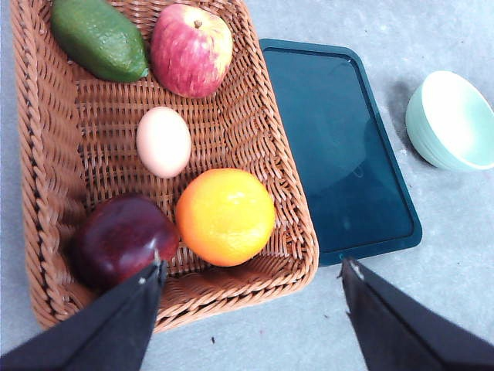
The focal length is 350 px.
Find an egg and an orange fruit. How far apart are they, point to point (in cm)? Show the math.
Egg: pixel (164, 142), depth ≈ 27.8 cm
Orange fruit: pixel (225, 216), depth ≈ 25.3 cm
Difference in the image plane ≈ 7.5 cm
Depth difference = 27.8 - 25.3 = 2.5 cm
Total distance = √(difference in the image plane² + depth difference²) = √(7.5² + 2.5²) = 7.9 cm
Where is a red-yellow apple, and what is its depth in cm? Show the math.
Pixel: (191, 49)
Opposite edges: (151, 42), (230, 62)
Apparent size = √((230 - 151)² + (62 - 42)²) = 81 px
Actual size ≈ 6.8 cm
Depth = focal length × actual size / apparent size = 350 × 6.8 / 81 = 29.4 cm
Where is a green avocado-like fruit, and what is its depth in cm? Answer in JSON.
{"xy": [99, 36], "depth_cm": 27.6}
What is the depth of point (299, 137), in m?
0.396
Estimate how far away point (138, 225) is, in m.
0.226
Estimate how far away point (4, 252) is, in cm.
25.3
